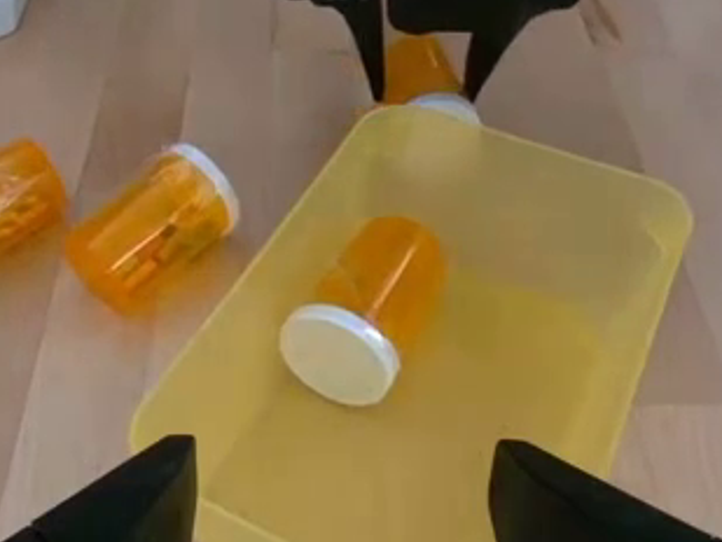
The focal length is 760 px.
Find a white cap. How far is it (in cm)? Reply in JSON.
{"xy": [342, 353], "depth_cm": 27.7}
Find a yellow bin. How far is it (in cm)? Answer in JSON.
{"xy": [342, 489], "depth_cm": 27.7}
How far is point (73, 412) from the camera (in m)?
0.30
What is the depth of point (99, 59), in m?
0.45
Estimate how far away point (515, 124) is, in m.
0.40
